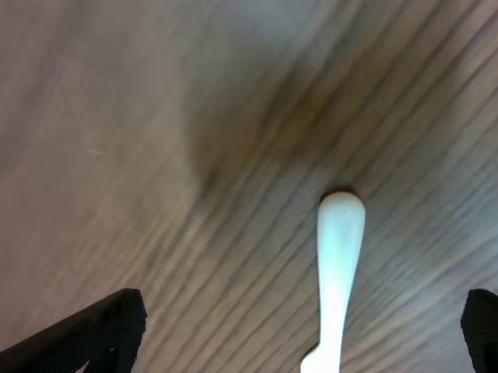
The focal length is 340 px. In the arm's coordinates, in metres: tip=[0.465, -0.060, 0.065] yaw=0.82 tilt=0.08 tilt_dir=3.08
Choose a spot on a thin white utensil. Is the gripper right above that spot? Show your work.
Thin white utensil: pixel (340, 219)
Spot straight below the gripper: (306, 202)
Error right in the picture ≈ 0.017 m
Error up in the picture ≈ -0.006 m
Picture right, in the arm's axes = (cos(yaw), sin(yaw)) = (cos(0.82), sin(0.82)) = (0.682, 0.731)
Picture up, in the arm's axes = (-sin(yaw), cos(yaw)) = (-0.731, 0.682)
Move = error right × picture right + error up × picture up = 0.017 × (0.682, 0.731) + (-0.006) × (-0.731, 0.682) = (0.016, 0.008) m
New position = tip + move = (0.465, -0.060) + (0.016, 0.008) = (0.481, -0.052) m
Length of the move = √(0.016² + 0.008²) = 0.018 m
Lined up (within 0.02 m)? 0.018 < 0.02, so yes
